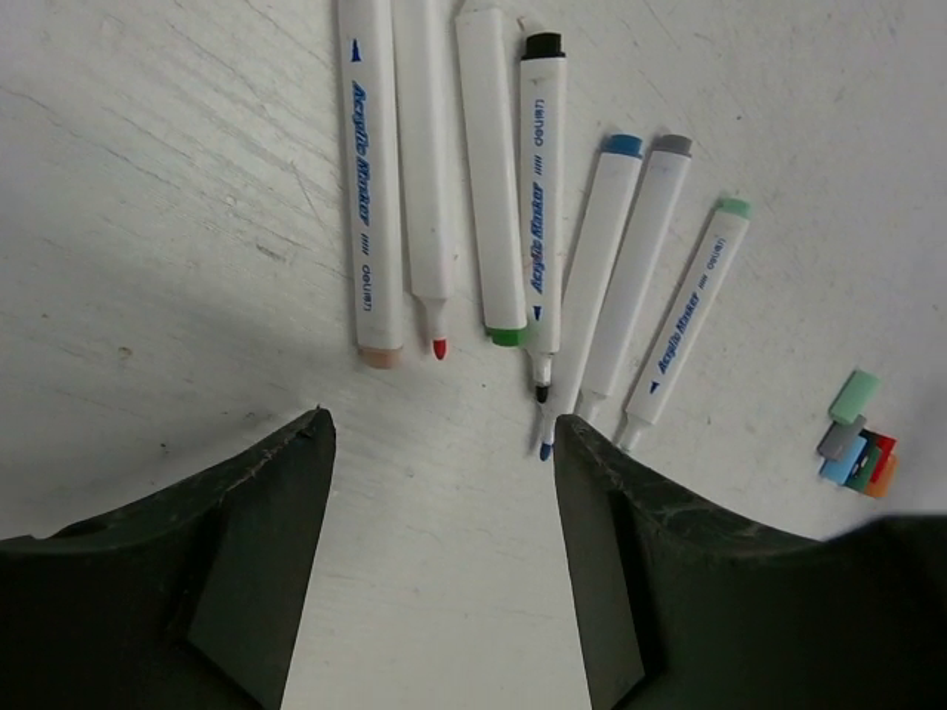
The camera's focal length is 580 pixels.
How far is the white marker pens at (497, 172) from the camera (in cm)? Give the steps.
Actual size: about 1.2 cm
Edge pixels: (470, 175), (514, 171)
Apparent size = sqrt((514 - 470)^2 + (175 - 171)^2) = 44 px
Depth = focal length * actual size / apparent size = 580 * 1.2 / 44 = 15.8 cm
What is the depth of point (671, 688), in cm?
7.2
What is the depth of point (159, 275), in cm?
13.3
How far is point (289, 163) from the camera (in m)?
0.14
